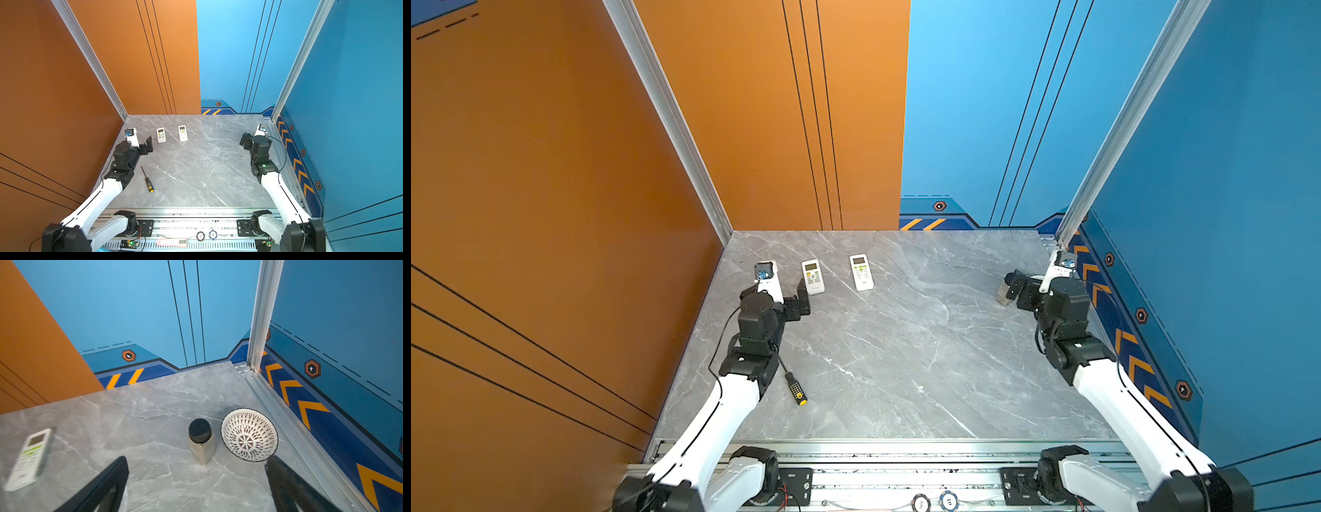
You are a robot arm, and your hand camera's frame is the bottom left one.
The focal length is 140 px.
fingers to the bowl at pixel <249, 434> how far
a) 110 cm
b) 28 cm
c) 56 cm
b) 28 cm
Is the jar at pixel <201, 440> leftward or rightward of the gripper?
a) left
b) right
b) right
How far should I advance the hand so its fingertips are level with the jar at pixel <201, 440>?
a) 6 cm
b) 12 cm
b) 12 cm
